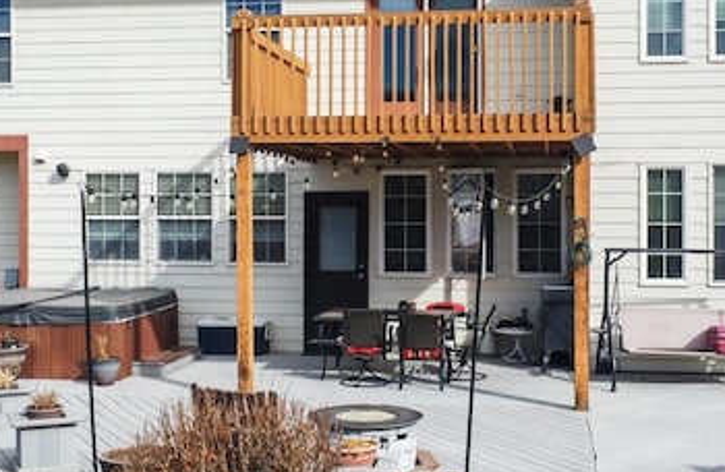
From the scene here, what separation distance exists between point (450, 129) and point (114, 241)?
577cm

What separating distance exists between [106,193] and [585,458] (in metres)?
7.99

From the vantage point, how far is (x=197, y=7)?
12378 mm

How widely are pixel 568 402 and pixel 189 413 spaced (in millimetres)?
4623

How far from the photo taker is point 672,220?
10554 mm

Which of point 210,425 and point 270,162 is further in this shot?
point 270,162

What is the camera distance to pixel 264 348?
12.1 m

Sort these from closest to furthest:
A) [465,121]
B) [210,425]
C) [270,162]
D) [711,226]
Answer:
[210,425] < [465,121] < [711,226] < [270,162]

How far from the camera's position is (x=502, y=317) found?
11.6 meters

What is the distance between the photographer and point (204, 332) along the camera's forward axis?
11.9 metres

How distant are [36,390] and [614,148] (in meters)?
6.93

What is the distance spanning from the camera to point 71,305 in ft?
34.4

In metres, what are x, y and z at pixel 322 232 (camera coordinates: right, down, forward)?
(-0.53, -0.04, 12.10)

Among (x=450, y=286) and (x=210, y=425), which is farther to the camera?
(x=450, y=286)

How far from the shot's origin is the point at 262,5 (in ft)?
40.4

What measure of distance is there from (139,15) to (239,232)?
15.5 feet

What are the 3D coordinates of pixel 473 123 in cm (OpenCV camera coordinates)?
(105, -107, 877)

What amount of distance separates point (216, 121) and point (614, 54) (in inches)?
202

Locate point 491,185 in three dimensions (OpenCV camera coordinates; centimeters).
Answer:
(165, -64, 1170)

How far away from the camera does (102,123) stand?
12.5 meters

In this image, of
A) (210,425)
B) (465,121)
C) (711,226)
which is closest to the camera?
(210,425)

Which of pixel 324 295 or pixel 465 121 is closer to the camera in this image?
pixel 465 121

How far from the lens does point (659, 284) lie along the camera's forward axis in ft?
34.5
